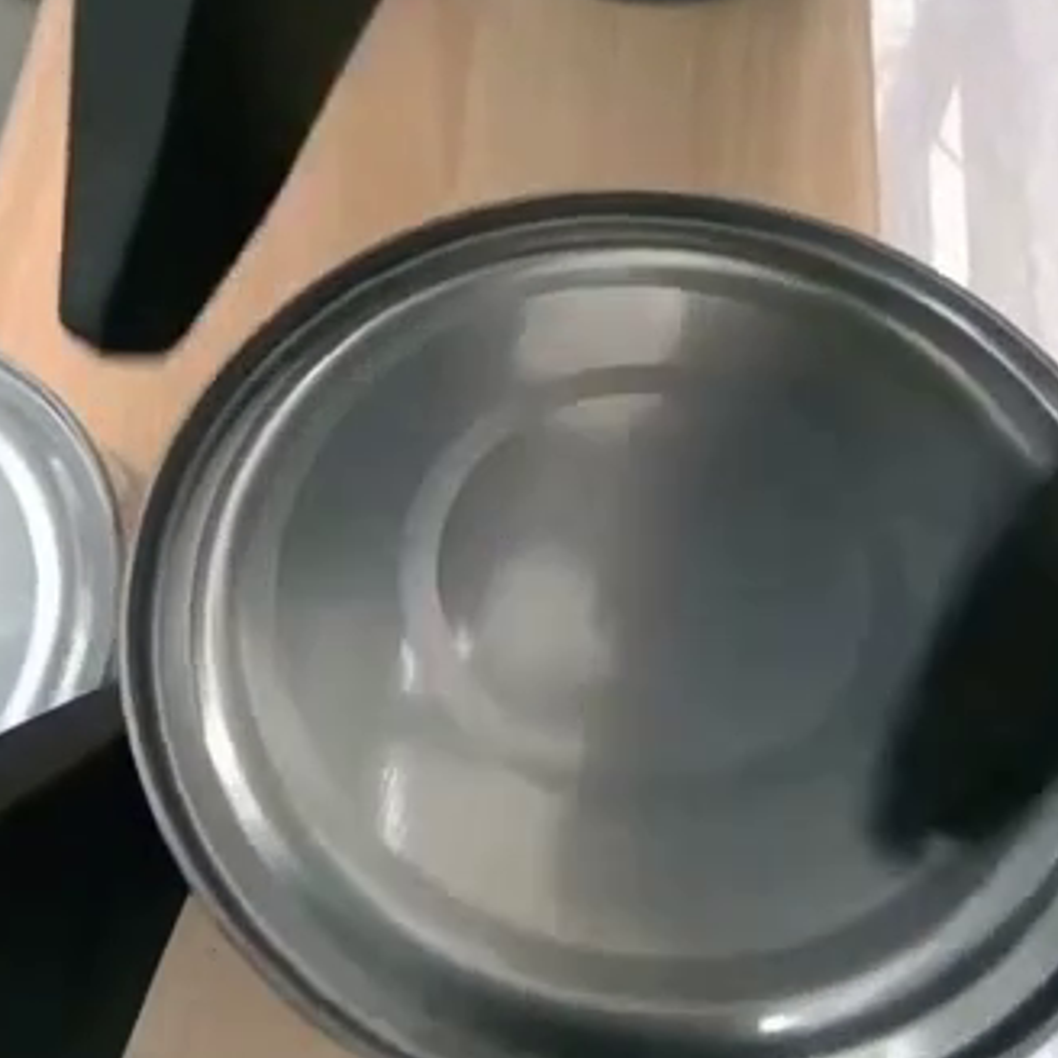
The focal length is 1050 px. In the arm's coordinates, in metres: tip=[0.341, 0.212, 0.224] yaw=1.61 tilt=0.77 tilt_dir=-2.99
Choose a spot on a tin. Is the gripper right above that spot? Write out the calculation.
Tin: pixel (585, 485)
Going straight down, the gripper lands at: (631, 689)
Offset right in the image ≈ -0.003 m
Offset up in the image ≈ 0.012 m
Image right, in the arm's axes = (cos(yaw), sin(yaw)) = (cos(1.61), sin(1.61)) = (-0.039, 0.999)
Image up, in the arm's axes = (-sin(yaw), cos(yaw)) = (-0.999, -0.039)
Move = offset right × image right + offset up × image up = -0.003 × (-0.039, 0.999) + 0.012 × (-0.999, -0.039) = (-0.012, -0.003) m
New position = tip + move = (0.341, 0.212) + (-0.012, -0.003) = (0.329, 0.209) m
Length of the move = √((-0.012)² + (-0.003)²) = 0.012 m
Lined up (within 0.02 m)? 0.012 < 0.02, so yes
